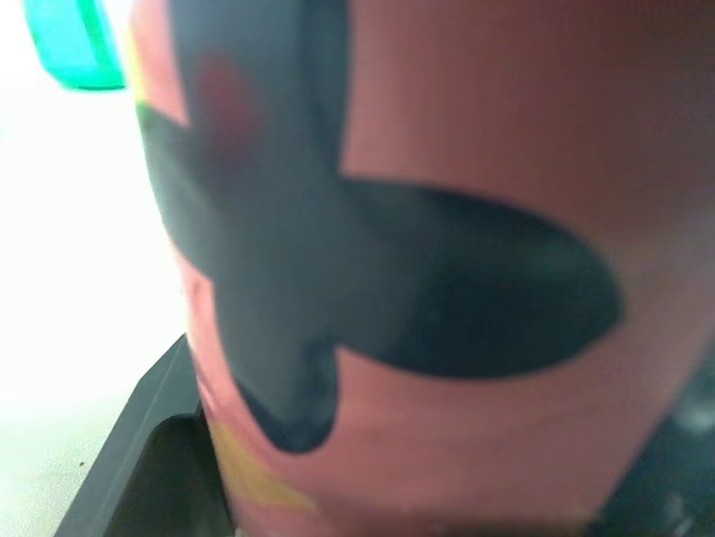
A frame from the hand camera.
Say which is nearer to the lens: the tube at <426, 258> or the point at <62, 446>. Answer in JSON.
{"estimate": "tube at <426, 258>"}

Say which is nearer to the lens: the point at <308, 322> or the point at <67, 455>. Answer in JSON.
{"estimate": "point at <308, 322>"}

Say which is nearer to the lens: the point at <53, 48> or the point at <43, 462>. Answer in JSON.
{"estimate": "point at <43, 462>"}

Say which is nearer to the lens: the point at <505, 37> or the point at <78, 405>. Answer in JSON.
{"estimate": "point at <505, 37>"}

Quick check: how far is the tube at <426, 258> from the point at <308, 322>? Measure in millimeters. Answer in JSON.
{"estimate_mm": 16}

